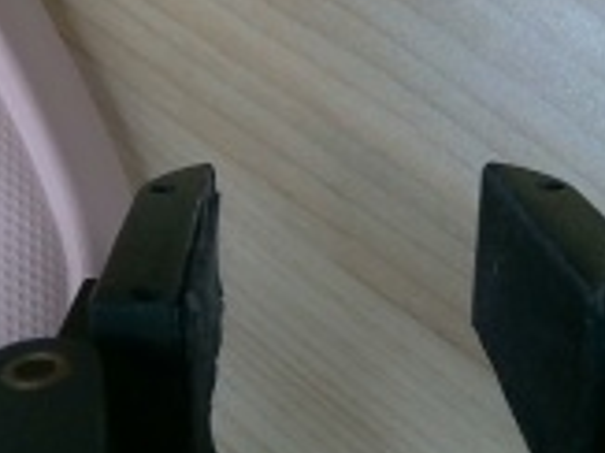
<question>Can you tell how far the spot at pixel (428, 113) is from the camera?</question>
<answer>171mm, roughly.</answer>
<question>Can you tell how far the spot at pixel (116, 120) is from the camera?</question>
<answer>171mm, roughly.</answer>
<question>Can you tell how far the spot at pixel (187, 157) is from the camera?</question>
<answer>171mm, roughly.</answer>
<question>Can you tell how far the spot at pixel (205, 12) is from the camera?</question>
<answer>171mm, roughly.</answer>
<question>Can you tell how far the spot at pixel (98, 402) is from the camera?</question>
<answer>67mm, roughly.</answer>
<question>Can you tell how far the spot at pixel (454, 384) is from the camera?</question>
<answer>171mm, roughly.</answer>
